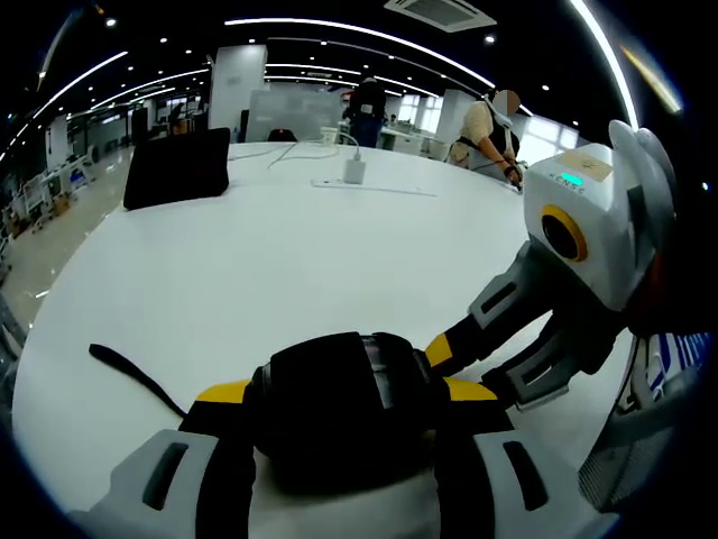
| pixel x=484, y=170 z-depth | 1.29 m |
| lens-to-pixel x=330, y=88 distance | 4.78 m |
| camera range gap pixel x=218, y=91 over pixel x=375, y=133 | 0.74 m |
